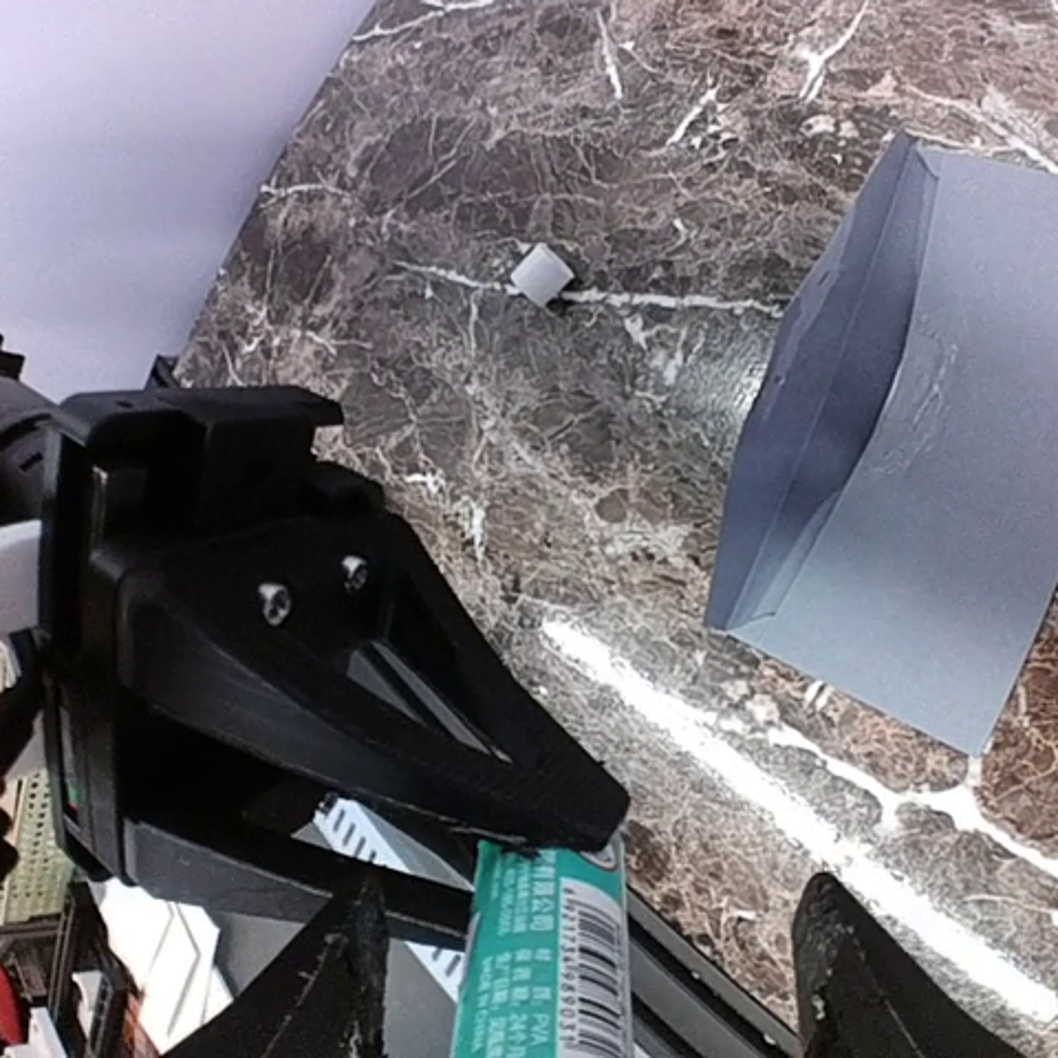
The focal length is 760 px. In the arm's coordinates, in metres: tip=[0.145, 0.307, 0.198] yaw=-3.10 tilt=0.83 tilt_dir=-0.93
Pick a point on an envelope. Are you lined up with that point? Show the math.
Envelope: pixel (929, 424)
Going straight down, the gripper lands at: (591, 914)
Offset right in the picture ≈ 0.031 m
Offset up in the picture ≈ 0.122 m
Picture right, in the arm's axes = (cos(yaw), sin(yaw)) = (cos(-3.10), sin(-3.10)) = (-0.999, -0.042)
Picture up, in the arm's axes = (-sin(yaw), cos(yaw)) = (0.042, -0.999)
Move = offset right * picture right + offset up * picture up = 0.031 * (-0.999, -0.042) + 0.122 * (0.042, -0.999) = (-0.026, -0.123) m
New position = tip + move = (0.145, 0.307) + (-0.026, -0.123) = (0.119, 0.184) m
Distance to move = sqrt((-0.026)^2 + (-0.123)^2) = 0.126 m
Lined up (within 0.02 m)? 0.126 >= 0.02, so no
